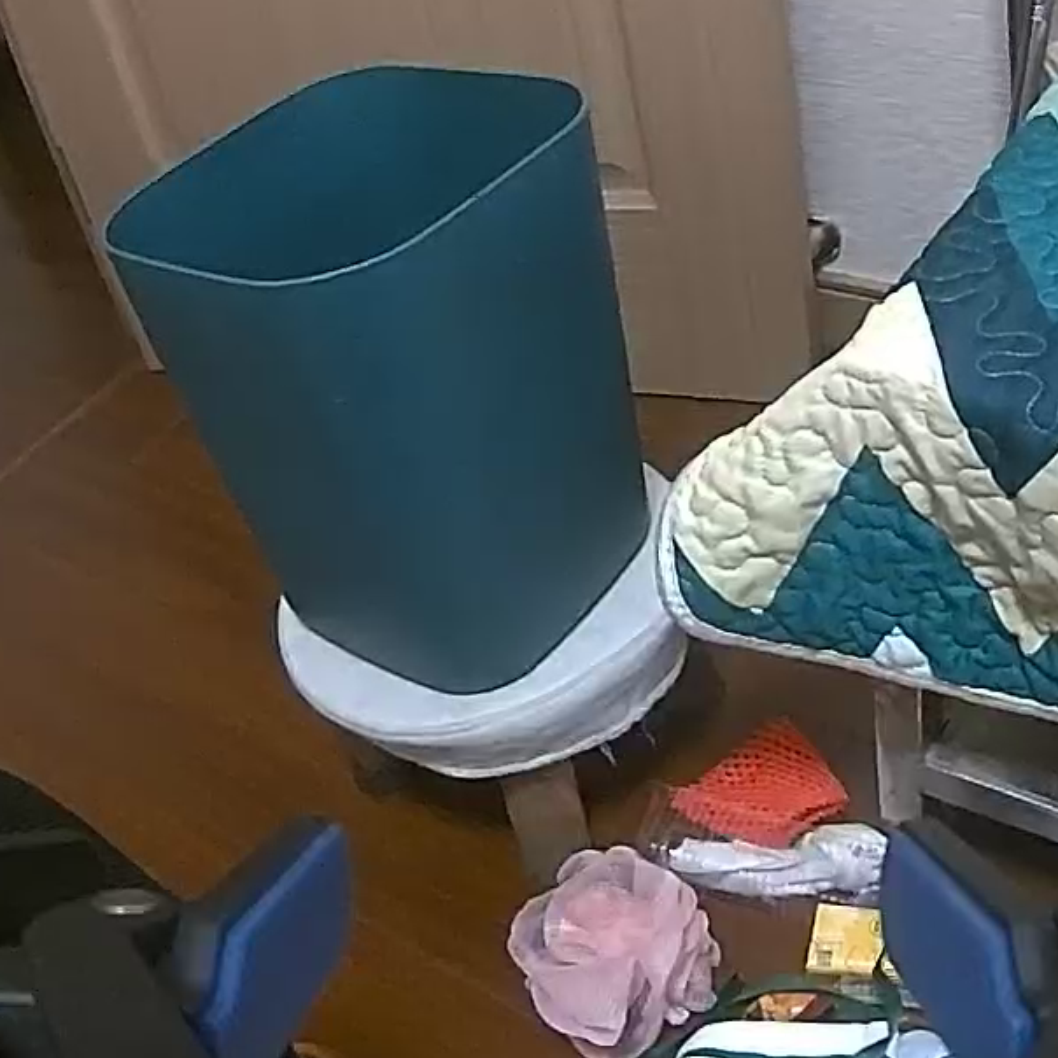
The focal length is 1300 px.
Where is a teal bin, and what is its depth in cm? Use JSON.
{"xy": [370, 284], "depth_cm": 58.9}
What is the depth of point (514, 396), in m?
0.671
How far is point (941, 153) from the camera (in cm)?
107.1
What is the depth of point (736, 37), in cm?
96.9
